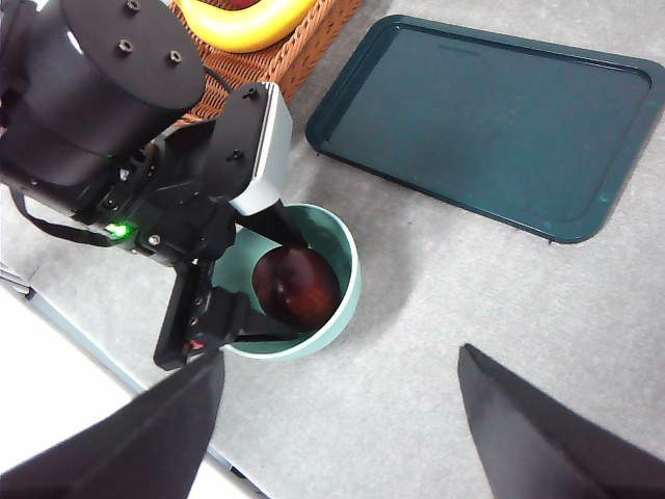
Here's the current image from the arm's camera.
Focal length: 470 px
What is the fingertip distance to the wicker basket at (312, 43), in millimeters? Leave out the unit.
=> 399
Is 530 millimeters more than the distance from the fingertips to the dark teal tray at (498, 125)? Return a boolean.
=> true
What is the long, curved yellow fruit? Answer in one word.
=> Banana
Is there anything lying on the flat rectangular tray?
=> No, it's empty.
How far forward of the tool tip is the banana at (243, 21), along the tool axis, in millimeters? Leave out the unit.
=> 417
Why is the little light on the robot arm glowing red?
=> The little light on the robot arm is actually glowing green, not red.
